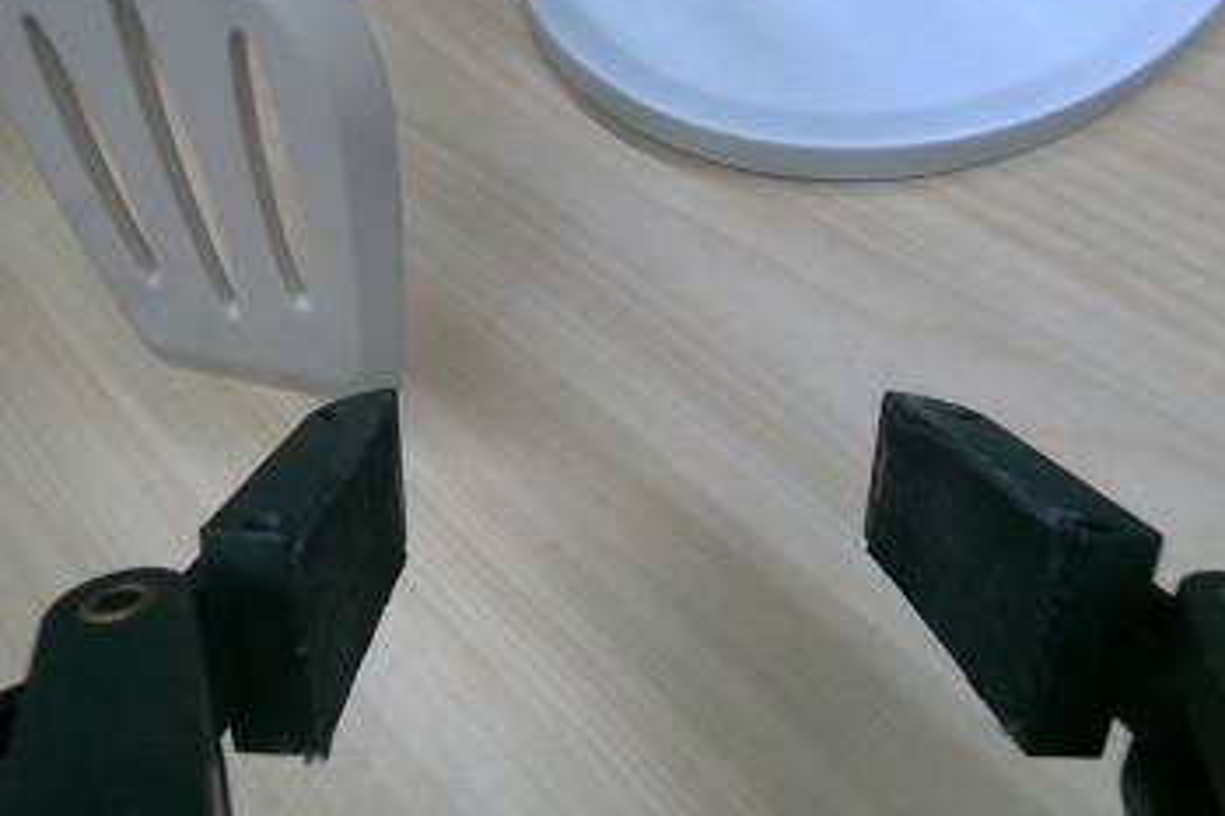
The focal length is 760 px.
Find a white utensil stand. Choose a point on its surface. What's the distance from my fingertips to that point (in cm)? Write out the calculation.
Where the fingertips would meet: at (632, 453), depth ≈ 11.2 cm
White utensil stand: at (803, 75), depth ≈ 19.8 cm
Ahead = object depth − fingertip depth = 19.8 − 11.2 = 8.6 cm
Right of the fingertips ≈ 5.2 cm
Down from the fingertips ≈ -9.3 cm
Total distance = √(ahead² + right² + down²) = √(8.6² + 5.2² + (-9.3)²) = 13.7 cm
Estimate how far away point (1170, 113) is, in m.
0.19
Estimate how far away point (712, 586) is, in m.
0.17
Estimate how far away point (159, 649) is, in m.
0.06
